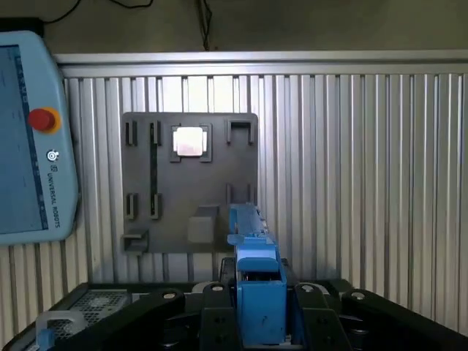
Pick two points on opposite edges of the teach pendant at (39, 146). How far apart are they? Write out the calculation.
Real span ≈ 28.9 cm
Endpoints: (39, 36), (39, 241)
Span in the image = 241 − 36 = 205 px
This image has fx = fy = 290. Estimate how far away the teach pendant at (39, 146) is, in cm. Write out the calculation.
Depth = focal length × real span / span in the image = 290 × 28.9 / 205 = 40.9 cm
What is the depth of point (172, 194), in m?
0.440
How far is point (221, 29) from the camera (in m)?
1.239
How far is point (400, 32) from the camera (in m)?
1.269
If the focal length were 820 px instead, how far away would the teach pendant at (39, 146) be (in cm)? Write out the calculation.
Depth = focal length × real span / span in the image = 820 × 28.9 / 205 = 115.6 cm
